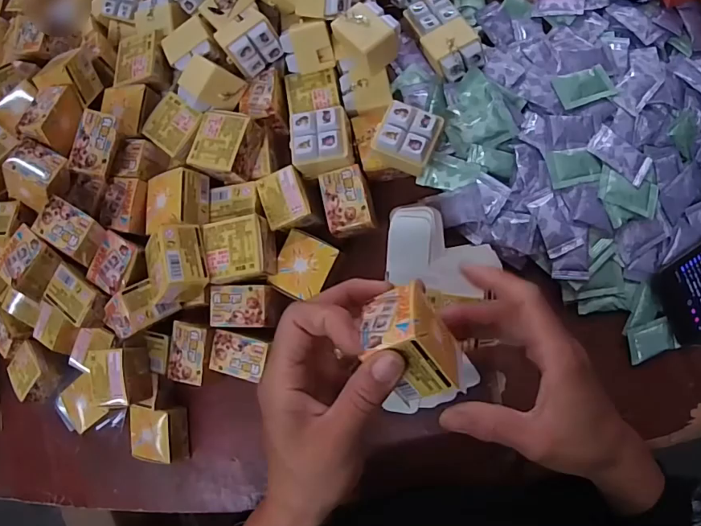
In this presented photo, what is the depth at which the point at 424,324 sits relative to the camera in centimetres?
26.3

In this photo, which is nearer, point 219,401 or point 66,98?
point 66,98

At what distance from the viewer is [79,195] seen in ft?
1.269

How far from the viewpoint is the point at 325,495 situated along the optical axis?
25.2 cm

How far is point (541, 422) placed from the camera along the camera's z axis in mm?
260

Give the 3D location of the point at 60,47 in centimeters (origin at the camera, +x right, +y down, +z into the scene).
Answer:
(-28.9, -21.5, 39.2)

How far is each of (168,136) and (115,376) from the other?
0.669 ft

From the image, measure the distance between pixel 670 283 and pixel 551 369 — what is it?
186 millimetres

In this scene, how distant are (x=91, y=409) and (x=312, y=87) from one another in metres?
0.361

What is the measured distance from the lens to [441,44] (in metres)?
0.379

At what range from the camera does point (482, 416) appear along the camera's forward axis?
0.265m

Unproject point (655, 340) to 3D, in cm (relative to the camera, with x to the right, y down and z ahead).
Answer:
(26.3, 6.4, 36.4)

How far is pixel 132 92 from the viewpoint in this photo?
399mm

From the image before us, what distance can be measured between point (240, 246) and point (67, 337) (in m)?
0.197

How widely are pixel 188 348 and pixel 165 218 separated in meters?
0.109

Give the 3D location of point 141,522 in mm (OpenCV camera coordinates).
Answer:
(-470, 551, 898)

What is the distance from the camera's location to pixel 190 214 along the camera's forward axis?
15.15 inches

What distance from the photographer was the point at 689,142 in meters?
0.348

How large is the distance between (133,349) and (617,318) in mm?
417
